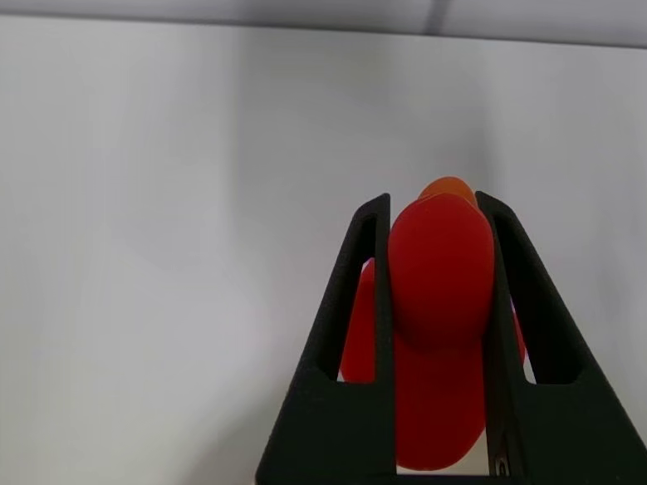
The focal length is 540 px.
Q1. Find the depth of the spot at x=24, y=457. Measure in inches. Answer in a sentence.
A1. From the viewpoint of this photo, the spot at x=24, y=457 is 8.4 inches away.

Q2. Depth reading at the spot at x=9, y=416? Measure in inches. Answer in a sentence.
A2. The spot at x=9, y=416 sits 8.5 inches from the camera.

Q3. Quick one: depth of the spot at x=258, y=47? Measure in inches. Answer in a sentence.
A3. By my estimate, the spot at x=258, y=47 is 10.0 inches from the camera.

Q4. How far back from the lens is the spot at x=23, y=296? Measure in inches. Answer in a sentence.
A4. From where the picture was taken, the spot at x=23, y=296 is about 9.0 inches away.

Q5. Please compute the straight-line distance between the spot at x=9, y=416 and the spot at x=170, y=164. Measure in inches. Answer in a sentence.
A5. The distance from the spot at x=9, y=416 to the spot at x=170, y=164 is 4.6 inches.

